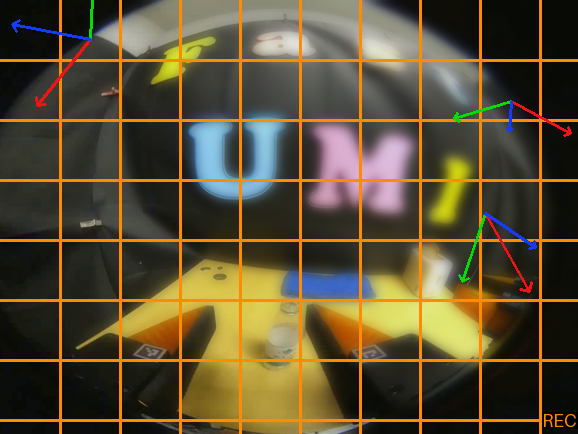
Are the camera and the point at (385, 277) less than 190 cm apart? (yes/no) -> Yes.
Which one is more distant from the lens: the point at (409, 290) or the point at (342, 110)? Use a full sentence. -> Between the point at (409, 290) and the point at (342, 110), the greater distance from the camera belongs to the point at (409, 290).
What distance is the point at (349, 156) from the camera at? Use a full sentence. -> The point at (349, 156) appears at a camera distance of 59.2 cm.
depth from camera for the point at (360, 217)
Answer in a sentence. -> The camera's distance to the point at (360, 217) comes out to 66.9 cm.
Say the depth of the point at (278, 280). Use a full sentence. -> Relative to the camera, the point at (278, 280) sits at a depth of 71.4 cm.
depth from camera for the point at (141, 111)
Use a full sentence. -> Seen from the camera, the point at (141, 111) lies at a depth of 53.4 cm.
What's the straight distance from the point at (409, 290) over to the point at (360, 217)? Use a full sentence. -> The Euclidean distance from the point at (409, 290) to the point at (360, 217) measures 41.6 cm.
